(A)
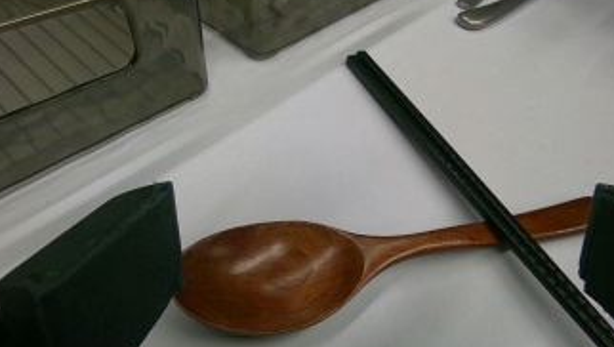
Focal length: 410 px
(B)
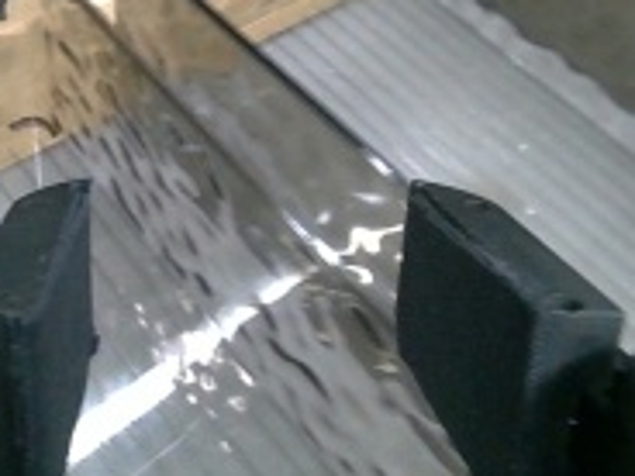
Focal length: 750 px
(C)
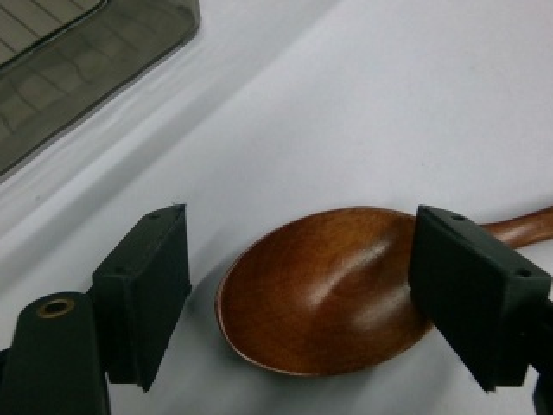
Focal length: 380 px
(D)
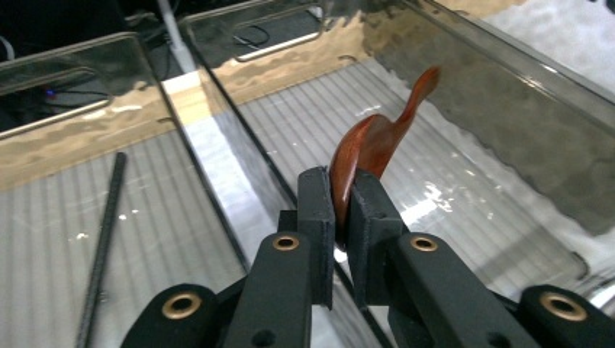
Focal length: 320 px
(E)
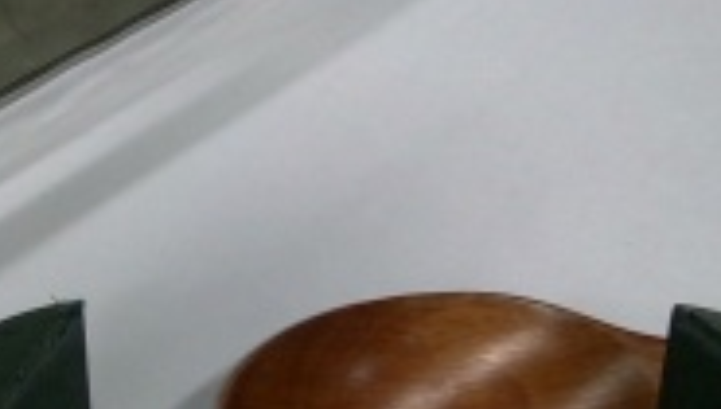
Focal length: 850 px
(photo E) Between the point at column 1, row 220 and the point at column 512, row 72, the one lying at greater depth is the point at column 512, row 72.
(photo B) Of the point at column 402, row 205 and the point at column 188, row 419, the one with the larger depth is the point at column 188, row 419.
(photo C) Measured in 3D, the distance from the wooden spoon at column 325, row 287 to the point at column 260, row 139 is 61mm.
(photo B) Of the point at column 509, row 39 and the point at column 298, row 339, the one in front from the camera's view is the point at column 298, row 339.
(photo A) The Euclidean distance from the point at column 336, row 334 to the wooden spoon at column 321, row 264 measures 25mm.
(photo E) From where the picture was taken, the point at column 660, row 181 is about 168mm away.
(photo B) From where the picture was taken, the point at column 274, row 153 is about 215mm away.
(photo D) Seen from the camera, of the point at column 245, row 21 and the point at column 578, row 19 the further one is the point at column 578, row 19.
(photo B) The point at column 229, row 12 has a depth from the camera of 295mm.
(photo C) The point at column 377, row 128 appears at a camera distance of 134mm.
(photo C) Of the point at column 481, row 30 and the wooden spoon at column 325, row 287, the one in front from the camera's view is the wooden spoon at column 325, row 287.
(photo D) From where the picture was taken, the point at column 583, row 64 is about 287mm away.
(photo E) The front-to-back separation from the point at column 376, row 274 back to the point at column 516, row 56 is 35mm.
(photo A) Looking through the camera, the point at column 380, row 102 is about 219mm away.
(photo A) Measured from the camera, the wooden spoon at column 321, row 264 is 145mm away.
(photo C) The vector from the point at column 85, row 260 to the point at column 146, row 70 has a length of 73mm.
